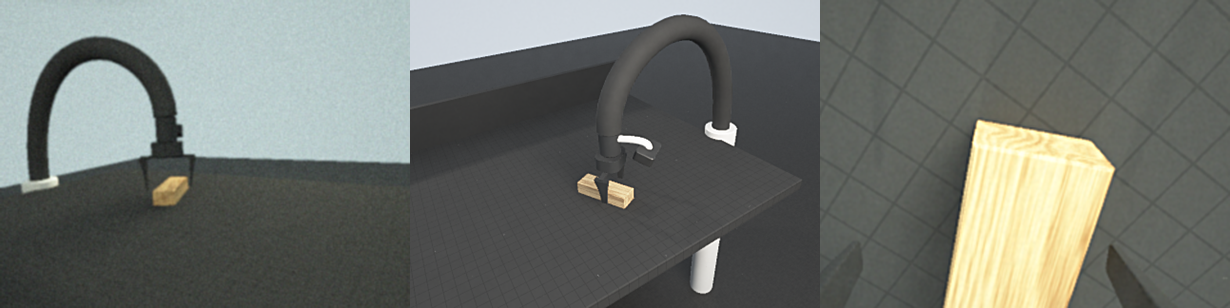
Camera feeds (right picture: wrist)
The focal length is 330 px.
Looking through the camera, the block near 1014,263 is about 11 cm away.
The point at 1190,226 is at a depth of 15 cm.
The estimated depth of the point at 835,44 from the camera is 11 cm.
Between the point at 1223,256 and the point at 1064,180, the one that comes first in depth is the point at 1064,180.
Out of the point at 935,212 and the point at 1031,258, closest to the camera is the point at 1031,258.
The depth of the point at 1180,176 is 14 cm.
